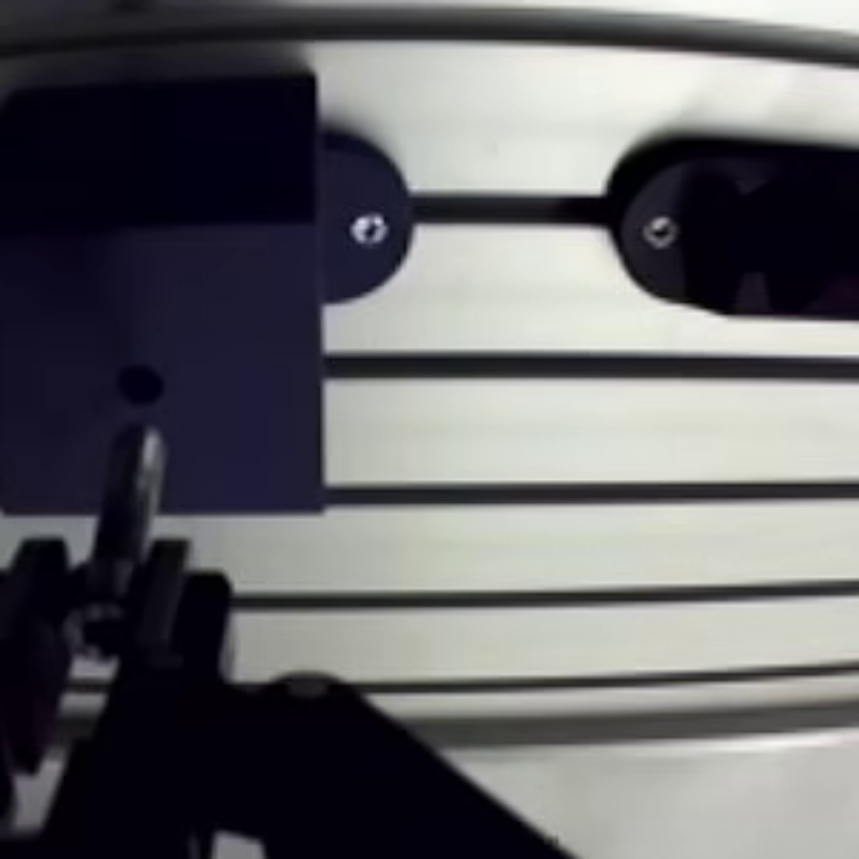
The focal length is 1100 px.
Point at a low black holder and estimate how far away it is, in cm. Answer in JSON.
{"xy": [164, 219], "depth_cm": 20.0}
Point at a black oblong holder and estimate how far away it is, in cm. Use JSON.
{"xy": [771, 227], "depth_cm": 24.1}
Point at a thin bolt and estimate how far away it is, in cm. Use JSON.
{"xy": [370, 224], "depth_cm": 26.3}
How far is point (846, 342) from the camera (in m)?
0.295
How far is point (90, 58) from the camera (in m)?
0.243
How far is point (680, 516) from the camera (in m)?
0.342
